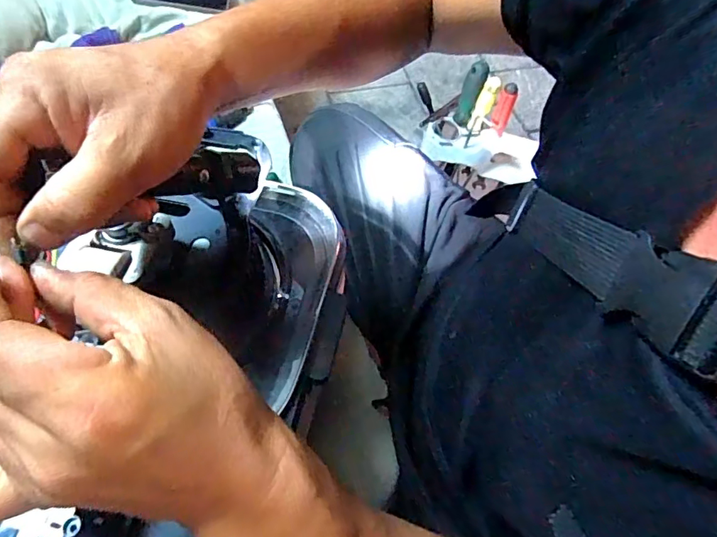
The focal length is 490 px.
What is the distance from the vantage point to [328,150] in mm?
561

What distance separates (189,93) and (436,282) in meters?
0.36

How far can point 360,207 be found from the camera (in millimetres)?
560

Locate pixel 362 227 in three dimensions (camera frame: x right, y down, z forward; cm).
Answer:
(0.4, -4.8, 55.5)

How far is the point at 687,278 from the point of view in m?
0.18

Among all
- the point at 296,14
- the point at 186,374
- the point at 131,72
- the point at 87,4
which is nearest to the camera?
the point at 186,374

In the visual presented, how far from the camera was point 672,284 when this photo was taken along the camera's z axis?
0.19 m

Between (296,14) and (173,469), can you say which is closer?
(173,469)

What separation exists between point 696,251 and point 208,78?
233 millimetres

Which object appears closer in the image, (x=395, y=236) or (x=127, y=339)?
(x=127, y=339)

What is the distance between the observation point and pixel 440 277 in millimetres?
539

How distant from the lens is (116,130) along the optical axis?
0.693 feet

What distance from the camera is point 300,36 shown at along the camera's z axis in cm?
30.2

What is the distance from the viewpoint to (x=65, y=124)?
0.688 feet

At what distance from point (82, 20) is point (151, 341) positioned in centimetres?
81.3

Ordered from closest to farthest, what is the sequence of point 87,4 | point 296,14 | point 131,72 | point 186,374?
point 186,374, point 131,72, point 296,14, point 87,4

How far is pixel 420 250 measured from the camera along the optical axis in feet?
1.81

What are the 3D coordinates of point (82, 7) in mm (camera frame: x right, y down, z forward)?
(-467, -442, 776)

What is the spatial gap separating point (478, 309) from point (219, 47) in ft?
1.20

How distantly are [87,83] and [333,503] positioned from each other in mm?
224

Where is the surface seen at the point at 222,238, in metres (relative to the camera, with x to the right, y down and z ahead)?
(-0.104, -0.023, 0.363)

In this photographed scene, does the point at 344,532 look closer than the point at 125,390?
No

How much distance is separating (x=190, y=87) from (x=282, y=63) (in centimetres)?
8.5
